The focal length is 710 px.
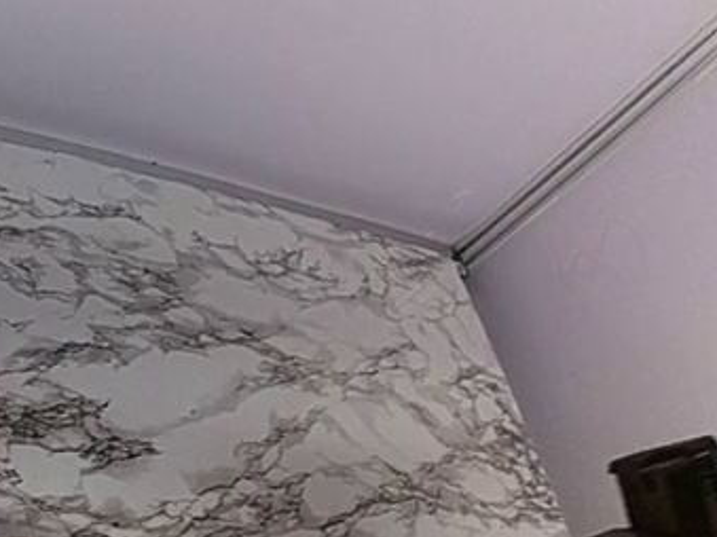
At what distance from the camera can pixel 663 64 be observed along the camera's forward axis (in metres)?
0.920

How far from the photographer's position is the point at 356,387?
0.748m

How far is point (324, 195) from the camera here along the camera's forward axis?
3.027 feet

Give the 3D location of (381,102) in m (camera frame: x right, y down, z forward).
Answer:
(0.029, -0.193, 0.821)

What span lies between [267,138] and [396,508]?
0.430 m

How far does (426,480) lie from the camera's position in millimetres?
731

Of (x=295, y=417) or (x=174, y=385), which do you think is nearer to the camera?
(x=174, y=385)

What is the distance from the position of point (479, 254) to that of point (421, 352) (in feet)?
0.980

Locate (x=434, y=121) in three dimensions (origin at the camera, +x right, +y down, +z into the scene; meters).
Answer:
(0.096, -0.182, 0.877)

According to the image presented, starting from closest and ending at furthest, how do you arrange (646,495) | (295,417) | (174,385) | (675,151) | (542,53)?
(646,495), (174,385), (295,417), (542,53), (675,151)

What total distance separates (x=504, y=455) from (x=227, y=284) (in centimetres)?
40.8

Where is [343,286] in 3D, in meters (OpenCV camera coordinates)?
(-0.018, 0.021, 0.848)

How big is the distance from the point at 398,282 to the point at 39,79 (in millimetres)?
512

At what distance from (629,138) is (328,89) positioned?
0.467 m

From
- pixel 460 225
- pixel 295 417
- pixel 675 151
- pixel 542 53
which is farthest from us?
pixel 460 225

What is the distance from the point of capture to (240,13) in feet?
2.152

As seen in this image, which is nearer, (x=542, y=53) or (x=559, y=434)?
(x=542, y=53)

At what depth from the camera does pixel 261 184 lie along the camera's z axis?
0.859 meters

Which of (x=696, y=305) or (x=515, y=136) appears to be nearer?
(x=696, y=305)

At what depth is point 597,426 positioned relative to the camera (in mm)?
934

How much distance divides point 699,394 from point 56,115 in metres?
0.824

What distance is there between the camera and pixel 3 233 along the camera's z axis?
56.4 centimetres

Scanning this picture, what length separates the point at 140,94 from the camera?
69.3 cm
